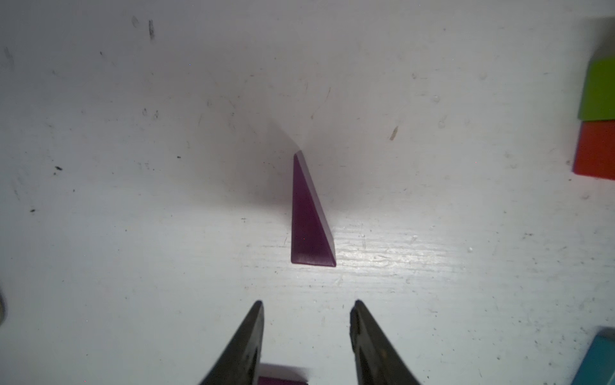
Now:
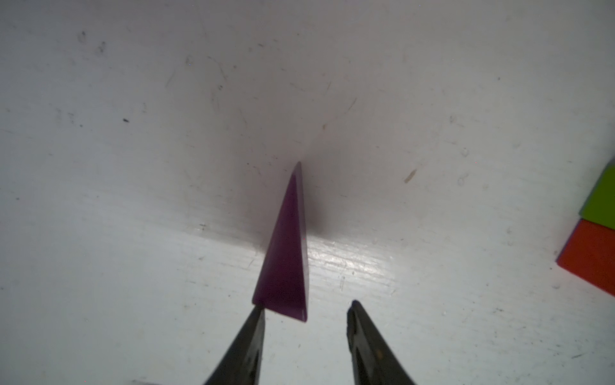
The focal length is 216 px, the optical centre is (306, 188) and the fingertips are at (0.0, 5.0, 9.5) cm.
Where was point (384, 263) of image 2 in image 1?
[395, 215]
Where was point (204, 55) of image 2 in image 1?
[218, 96]
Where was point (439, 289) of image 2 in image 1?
[456, 227]
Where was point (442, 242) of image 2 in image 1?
[443, 182]
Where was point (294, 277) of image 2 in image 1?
[316, 232]
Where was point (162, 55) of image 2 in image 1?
[192, 105]
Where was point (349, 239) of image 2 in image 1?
[358, 201]
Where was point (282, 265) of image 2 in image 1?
[305, 224]
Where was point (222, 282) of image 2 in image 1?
[267, 261]
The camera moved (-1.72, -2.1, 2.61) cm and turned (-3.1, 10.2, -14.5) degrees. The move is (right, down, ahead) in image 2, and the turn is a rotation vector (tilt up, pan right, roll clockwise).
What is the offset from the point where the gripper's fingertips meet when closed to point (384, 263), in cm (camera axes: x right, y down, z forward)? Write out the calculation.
In image 1: (395, 215)
Lens distortion: small
With the camera's turn undone = (395, 215) rotated by (3.1, -10.2, 14.5) degrees = (345, 218)
Disparity in y = 218 − 263 = -45 px
Pixels from centre = 218 − 188 = 30 px
Depth = (focal length × move down − pixels from centre × move ahead) ÷ disparity = (216 × (-2.1) − 30 × 2.61) ÷ (-45) = (-453.6 − 78.3) ÷ (-45) = -531.9 ÷ (-45) = 11.8 cm
Right of the camera ≈ 4.3 cm
Down from the camera ≈ 3.9 cm
Offset = (right, down, depth) − fingertips = (4.3, 3.9, 11.8) − (0.0, 5.0, 9.5) = (4.3, -1.1, 2.3) cm
Between the fingers? no
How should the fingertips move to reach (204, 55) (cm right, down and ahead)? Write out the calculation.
In image 1: (218, 96)
Lens distortion: small
With the camera's turn undone = (218, 96) rotated by (3.1, -10.2, 14.5) degrees = (198, 46)
Disparity in y = 46 − 55 = -9 px, too small to triangulate
Estimated depth ≈ 9.3 cm
Right of the camera ≈ -4.4 cm
Down from the camera ≈ -5.3 cm
Offset = (right, down, depth) − fingertips = (-4.4, -5.3, 9.3) − (0.0, 5.0, 9.5) = (-4.4, -10.3, -0.2) cm
Between the fingers? no
